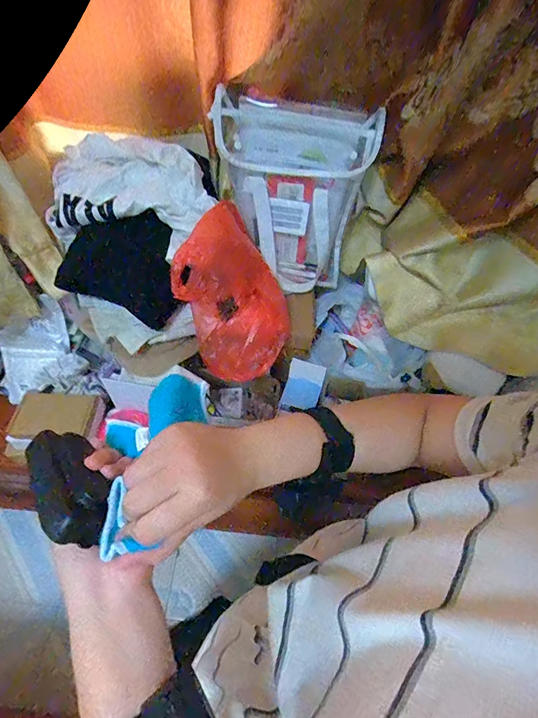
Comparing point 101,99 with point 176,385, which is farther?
point 101,99

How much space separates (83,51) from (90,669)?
85.0 centimetres

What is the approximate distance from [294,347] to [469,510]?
547mm

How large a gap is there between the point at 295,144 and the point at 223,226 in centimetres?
20.3

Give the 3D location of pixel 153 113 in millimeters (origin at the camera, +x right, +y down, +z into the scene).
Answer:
(-211, -448, 721)

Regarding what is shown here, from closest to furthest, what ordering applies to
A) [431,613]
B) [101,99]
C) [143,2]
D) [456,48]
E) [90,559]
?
[431,613] < [90,559] < [456,48] < [143,2] < [101,99]

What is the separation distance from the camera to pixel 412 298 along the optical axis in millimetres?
721

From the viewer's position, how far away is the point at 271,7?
550mm

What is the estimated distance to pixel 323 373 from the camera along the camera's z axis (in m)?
0.769

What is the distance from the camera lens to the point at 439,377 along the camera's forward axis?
74.7 cm

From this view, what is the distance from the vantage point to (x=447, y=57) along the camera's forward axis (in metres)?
0.405

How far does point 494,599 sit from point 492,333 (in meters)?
0.660

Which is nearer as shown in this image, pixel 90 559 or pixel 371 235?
pixel 90 559

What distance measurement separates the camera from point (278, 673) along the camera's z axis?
0.312 meters

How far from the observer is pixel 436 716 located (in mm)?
167

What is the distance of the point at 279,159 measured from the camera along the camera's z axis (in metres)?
0.678

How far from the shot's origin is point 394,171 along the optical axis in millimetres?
647

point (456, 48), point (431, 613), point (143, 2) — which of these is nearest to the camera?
point (431, 613)

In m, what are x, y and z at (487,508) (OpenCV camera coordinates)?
(0.128, 0.088, 0.232)

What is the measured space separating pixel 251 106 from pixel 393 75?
22.9 centimetres

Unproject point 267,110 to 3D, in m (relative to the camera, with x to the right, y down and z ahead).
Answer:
(-0.003, -0.411, 0.654)

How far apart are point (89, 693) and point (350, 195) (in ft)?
2.405

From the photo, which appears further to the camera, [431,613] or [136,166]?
[136,166]
